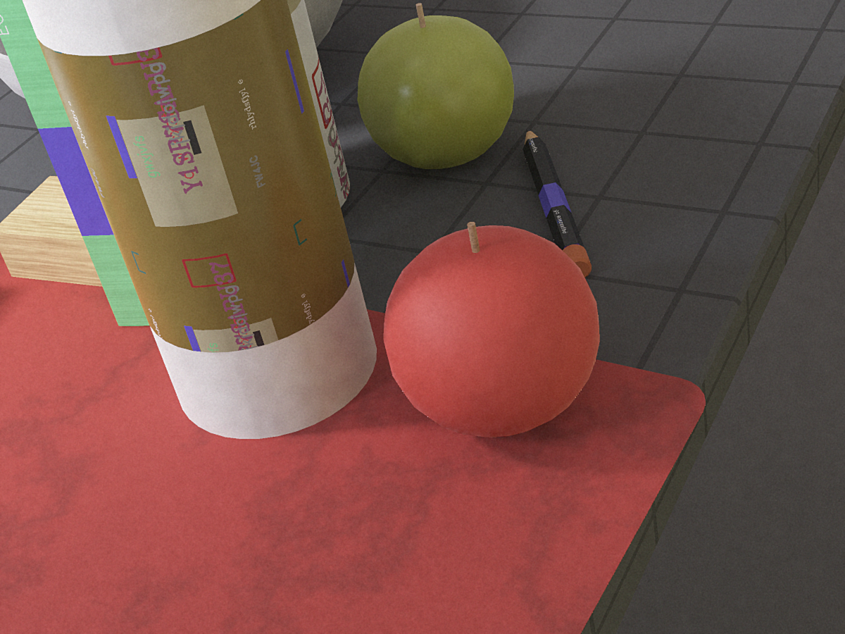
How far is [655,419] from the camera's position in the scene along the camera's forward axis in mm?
426

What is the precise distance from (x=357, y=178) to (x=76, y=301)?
135mm

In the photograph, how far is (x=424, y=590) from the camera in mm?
386

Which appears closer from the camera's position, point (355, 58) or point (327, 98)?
point (327, 98)

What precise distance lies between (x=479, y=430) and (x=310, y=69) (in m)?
0.185

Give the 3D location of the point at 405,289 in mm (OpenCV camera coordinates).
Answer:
(-5, -9, 410)

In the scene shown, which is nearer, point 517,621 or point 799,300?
point 517,621

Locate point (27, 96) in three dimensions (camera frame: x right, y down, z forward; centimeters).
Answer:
(-14.0, -7.8, 45.9)

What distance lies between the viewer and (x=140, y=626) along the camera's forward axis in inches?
15.54

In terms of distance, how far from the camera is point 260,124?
38.9 centimetres

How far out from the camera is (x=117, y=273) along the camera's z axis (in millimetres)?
504

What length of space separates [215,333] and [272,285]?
26mm

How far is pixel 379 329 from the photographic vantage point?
0.491m

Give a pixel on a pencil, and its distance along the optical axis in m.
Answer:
(555, 202), 0.521 m

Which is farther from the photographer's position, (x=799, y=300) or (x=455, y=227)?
(x=799, y=300)

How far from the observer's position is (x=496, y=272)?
15.62 inches

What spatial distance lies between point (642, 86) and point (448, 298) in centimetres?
24.9

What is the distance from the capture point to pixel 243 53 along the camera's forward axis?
1.232 ft
